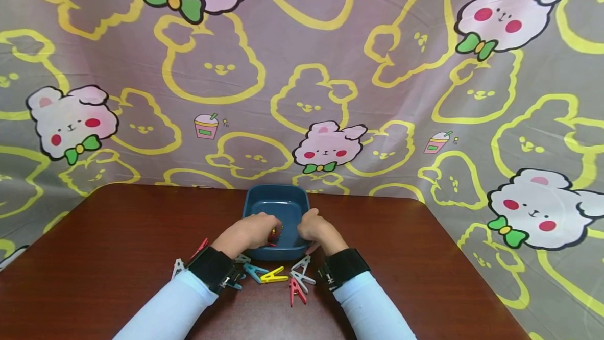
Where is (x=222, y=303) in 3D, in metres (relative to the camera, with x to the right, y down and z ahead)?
(-0.148, 0.278, 0.443)

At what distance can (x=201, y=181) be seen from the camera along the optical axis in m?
0.73

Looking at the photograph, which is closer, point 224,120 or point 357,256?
point 357,256

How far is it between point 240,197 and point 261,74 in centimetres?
40.1

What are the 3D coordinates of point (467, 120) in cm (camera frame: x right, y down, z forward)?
(41.8, -13.7, 61.4)

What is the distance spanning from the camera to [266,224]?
1.578 ft

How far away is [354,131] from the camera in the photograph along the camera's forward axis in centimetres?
63.4

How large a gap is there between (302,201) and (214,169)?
0.27 metres

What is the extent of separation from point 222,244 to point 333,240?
0.20m

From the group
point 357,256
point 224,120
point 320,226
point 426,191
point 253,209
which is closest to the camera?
point 357,256

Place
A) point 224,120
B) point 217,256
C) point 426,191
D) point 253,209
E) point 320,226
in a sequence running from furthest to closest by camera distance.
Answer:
point 426,191 → point 253,209 → point 224,120 → point 320,226 → point 217,256

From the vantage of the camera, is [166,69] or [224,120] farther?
[224,120]

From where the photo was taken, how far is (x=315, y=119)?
1.952ft

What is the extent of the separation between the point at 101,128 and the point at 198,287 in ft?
1.71

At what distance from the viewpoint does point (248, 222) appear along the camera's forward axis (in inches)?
18.31

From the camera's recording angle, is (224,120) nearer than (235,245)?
No

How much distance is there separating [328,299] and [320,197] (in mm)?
362

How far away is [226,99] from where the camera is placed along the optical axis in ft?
1.80

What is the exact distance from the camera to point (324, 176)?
0.74 meters

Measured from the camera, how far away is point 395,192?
796 millimetres

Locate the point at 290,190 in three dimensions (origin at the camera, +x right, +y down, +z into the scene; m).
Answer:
(-0.032, 0.064, 0.677)

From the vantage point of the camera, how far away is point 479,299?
0.51m

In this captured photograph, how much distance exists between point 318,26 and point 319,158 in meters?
0.35
